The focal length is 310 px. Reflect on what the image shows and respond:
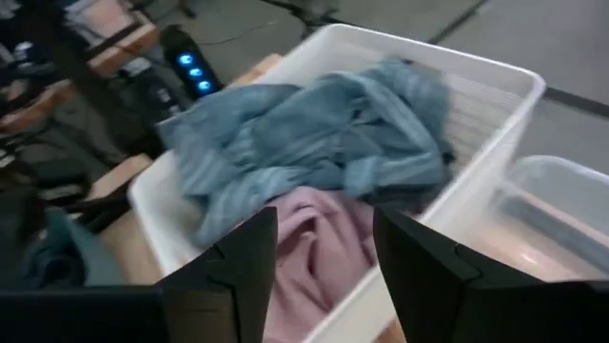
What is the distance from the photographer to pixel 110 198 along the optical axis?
678 millimetres

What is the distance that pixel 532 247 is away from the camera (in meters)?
0.381

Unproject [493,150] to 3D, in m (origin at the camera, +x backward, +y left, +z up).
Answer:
(-0.256, -0.159, 0.016)

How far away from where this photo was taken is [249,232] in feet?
0.268

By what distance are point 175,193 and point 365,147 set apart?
265 millimetres

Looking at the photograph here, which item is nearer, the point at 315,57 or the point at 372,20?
the point at 315,57

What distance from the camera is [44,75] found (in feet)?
4.739

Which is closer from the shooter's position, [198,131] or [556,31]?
[198,131]

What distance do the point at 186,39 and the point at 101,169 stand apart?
1076 mm

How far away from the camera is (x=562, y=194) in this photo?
32.2 centimetres

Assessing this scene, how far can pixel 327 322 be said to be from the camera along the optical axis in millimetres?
219

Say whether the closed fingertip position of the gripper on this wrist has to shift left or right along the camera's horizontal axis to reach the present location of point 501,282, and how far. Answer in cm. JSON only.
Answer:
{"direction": "right", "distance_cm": 2.8}

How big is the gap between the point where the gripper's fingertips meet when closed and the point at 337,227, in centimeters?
25.3

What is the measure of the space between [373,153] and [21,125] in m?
1.631

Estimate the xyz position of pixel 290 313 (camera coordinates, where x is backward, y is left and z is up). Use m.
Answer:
(-0.342, 0.013, -0.159)

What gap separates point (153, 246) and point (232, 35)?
10.056 ft

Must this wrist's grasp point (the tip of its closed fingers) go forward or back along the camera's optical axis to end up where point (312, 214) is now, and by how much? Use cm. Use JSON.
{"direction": "forward", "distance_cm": 22.9}

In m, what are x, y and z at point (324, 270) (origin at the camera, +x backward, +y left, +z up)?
(-0.341, -0.024, -0.110)

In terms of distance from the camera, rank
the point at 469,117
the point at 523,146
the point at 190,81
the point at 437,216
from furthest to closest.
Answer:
the point at 190,81, the point at 523,146, the point at 469,117, the point at 437,216

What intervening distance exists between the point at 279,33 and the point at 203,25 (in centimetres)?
121.0

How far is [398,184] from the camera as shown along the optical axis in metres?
0.367

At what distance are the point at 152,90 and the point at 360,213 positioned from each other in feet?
6.653

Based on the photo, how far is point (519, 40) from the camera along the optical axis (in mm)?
1780

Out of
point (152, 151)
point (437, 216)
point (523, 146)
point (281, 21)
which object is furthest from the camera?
point (281, 21)

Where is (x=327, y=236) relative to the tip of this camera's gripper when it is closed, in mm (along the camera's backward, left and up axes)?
(-230, -17, -55)

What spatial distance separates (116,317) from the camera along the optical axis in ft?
0.111

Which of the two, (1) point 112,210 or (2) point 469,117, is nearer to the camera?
(2) point 469,117
